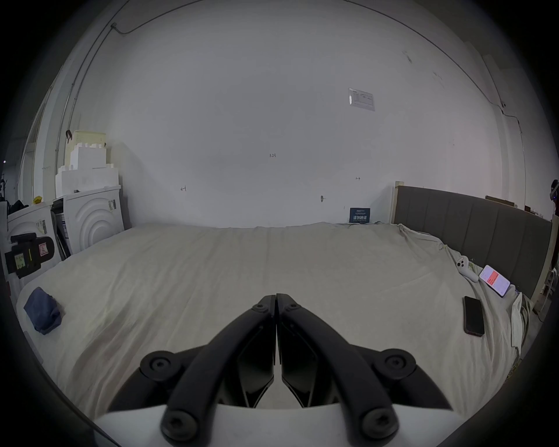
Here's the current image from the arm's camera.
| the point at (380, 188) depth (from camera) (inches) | 43 |
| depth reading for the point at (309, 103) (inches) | 37 |
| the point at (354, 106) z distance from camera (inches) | 37 |
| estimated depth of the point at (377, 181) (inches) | 43 |
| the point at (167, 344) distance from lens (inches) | 9 |
